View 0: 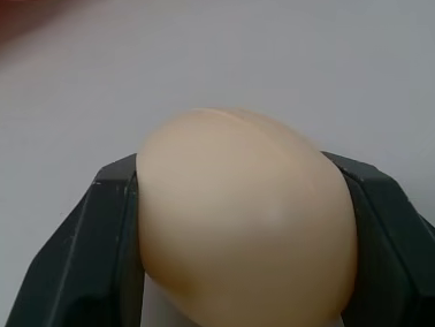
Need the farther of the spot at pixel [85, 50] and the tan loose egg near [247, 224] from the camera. the spot at pixel [85, 50]
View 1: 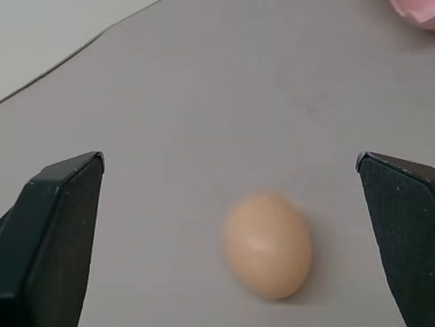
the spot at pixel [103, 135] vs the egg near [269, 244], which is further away the spot at pixel [103, 135]
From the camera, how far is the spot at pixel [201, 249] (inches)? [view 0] 2.8 inches
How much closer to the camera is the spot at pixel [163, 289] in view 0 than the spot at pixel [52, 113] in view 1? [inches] 10.1 inches
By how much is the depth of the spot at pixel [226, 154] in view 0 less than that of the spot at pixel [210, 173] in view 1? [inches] 7.2 inches
